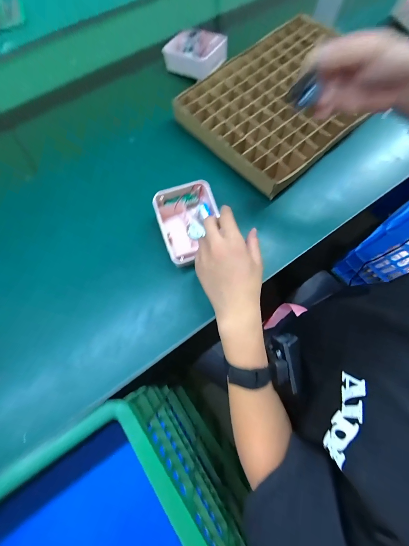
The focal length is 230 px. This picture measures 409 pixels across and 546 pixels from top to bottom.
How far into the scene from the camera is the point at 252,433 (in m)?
0.28

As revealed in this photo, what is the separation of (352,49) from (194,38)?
17.22 inches

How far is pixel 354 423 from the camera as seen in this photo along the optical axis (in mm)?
194

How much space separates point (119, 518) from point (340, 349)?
618 millimetres

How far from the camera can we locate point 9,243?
1.464 ft

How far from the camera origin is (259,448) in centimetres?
27.1

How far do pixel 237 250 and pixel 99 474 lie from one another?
2.163 ft

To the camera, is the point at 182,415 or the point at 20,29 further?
the point at 20,29

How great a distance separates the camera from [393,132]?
0.48 meters

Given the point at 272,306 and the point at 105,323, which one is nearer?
the point at 105,323

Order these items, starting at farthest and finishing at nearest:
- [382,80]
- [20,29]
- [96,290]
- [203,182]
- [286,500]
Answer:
[20,29] → [96,290] → [203,182] → [382,80] → [286,500]

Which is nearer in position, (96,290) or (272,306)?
(96,290)

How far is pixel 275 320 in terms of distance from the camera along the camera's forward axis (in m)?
0.60

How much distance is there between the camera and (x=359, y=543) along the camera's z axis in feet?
0.51

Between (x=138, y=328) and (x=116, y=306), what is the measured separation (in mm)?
71

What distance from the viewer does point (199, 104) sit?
459 mm

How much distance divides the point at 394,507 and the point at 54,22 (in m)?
1.39

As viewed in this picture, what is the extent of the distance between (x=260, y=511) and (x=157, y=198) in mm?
418

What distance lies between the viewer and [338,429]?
20.3 centimetres

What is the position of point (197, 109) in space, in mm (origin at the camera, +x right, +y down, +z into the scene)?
(-15, -335, 465)

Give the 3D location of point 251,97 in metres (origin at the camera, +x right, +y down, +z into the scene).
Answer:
(0.096, -0.360, 0.464)

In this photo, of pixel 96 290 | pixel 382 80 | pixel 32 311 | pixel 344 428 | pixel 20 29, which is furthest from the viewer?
pixel 20 29

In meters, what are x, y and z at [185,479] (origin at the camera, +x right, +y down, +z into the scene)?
(-0.027, 0.300, 0.330)
